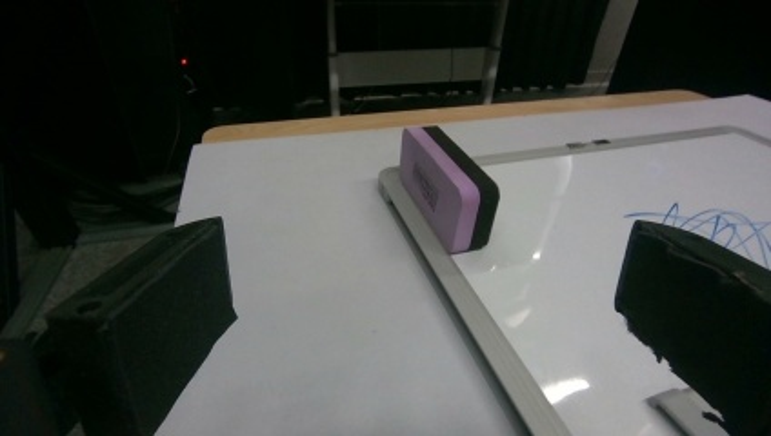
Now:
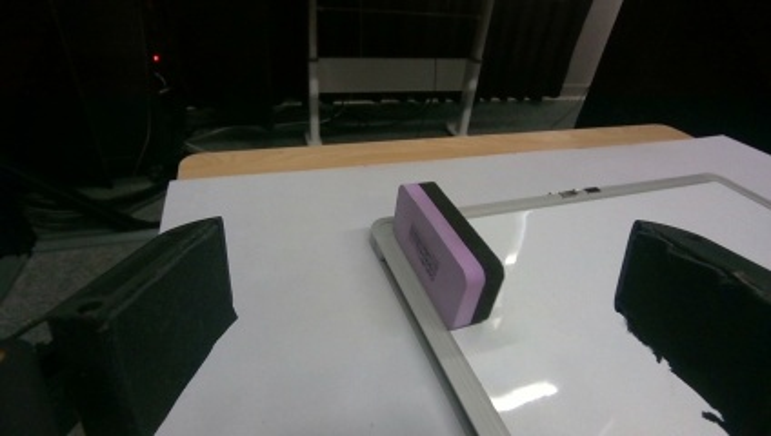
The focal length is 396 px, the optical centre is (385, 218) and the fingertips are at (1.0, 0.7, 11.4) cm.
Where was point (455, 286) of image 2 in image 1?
[453, 208]
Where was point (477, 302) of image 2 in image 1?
[474, 222]
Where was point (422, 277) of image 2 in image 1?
[425, 210]
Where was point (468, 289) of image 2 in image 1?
[464, 207]
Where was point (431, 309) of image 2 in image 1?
[433, 237]
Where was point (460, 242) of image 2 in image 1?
[457, 168]
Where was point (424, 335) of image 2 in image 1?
[425, 258]
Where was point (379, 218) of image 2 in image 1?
[386, 168]
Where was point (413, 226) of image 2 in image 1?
[416, 164]
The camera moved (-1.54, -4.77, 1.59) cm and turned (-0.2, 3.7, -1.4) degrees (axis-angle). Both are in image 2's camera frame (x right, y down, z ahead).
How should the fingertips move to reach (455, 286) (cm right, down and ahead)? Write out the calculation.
Match in image 1: (453, 208)
Lens distortion: small
Corrected for the turn = (453, 208) rotated by (0.2, -3.7, 1.4) degrees = (427, 208)
Shift in y = 208 - 286 = -78 px
Pixels from centre = 208 - 218 = -10 px
Depth = (focal length · move down - pixels from centre · move ahead) / shift = (396 · (-4.77) - (-10) · 1.59) / (-78) = (-1888.92 - (-15.9)) / (-78) = -1873.02 / (-78) = 24.0 cm
Right of the camera = (x - centre x) · depth / focal length = (455 - 385) · 24.0 / 396 = 4.2 cm
Down from the camera = (y - centre y) · depth / focal length = (286 - 218) · 24.0 / 396 = 4.1 cm
From the fingertips = (right, down, depth) - fingertips = (4.2, 4.1, 24.0) - (1.0, 0.7, 11.4) = (3.2, 3.4, 12.6) cm
Would the fingertips close on that exact spot? no
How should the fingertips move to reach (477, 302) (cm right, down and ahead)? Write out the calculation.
Match in image 1: (474, 222)
Lens distortion: small
Corrected for the turn = (474, 222) rotated by (0.2, -3.7, 1.4) degrees = (447, 222)
Shift in y = 222 - 302 = -80 px
Pixels from centre = 222 - 218 = 4 px
Depth = (focal length · move down - pixels from centre · move ahead) / shift = (396 · (-4.77) - 4 · 1.59) / (-80) = (-1888.92 - 6.36) / (-80) = -1895.28 / (-80) = 23.7 cm
Right of the camera = (x - centre x) · depth / focal length = (477 - 385) · 23.7 / 396 = 5.5 cm
Down from the camera = (y - centre y) · depth / focal length = (302 - 218) · 23.7 / 396 = 5.0 cm
From the fingertips = (right, down, depth) - fingertips = (5.5, 5.0, 23.7) - (1.0, 0.7, 11.4) = (4.5, 4.3, 12.3) cm
Would the fingertips close on that exact spot? no
